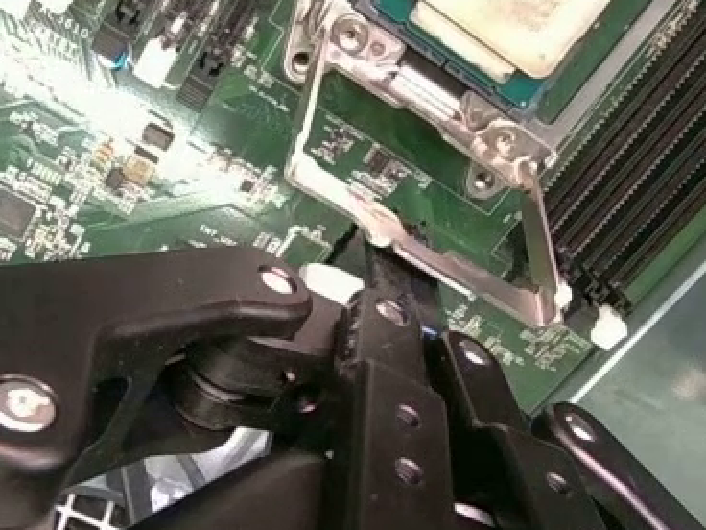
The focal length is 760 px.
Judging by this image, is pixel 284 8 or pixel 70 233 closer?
pixel 284 8

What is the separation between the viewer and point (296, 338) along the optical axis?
11.8 centimetres

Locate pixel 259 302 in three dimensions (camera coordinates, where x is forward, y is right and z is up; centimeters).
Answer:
(11.0, -1.3, -0.5)

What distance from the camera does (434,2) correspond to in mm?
173

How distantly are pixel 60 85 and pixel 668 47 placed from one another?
0.147 metres

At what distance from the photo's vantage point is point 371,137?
7.67 inches

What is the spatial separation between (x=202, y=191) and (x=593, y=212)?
0.104m

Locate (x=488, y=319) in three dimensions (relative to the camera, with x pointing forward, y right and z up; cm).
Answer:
(22.2, 3.9, -1.6)

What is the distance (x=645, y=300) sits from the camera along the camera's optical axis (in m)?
0.221

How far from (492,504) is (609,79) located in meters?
0.130

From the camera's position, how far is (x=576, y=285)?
20.5 centimetres

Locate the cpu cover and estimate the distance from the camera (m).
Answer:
(423, 89), 0.185 m

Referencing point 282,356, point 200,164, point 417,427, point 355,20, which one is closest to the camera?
point 417,427

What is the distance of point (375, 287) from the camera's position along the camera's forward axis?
140 mm

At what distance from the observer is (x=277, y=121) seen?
0.629 feet

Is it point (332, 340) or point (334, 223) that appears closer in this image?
point (332, 340)

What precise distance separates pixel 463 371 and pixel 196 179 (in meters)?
0.103

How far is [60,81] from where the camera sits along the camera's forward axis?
0.183 metres
